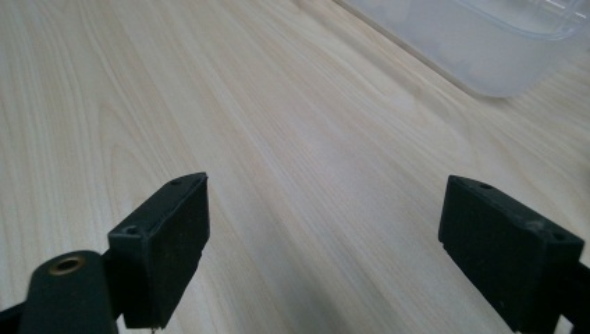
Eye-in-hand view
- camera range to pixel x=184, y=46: 236 millimetres.
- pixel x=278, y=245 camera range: 146 millimetres.
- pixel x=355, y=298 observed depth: 131 millimetres.
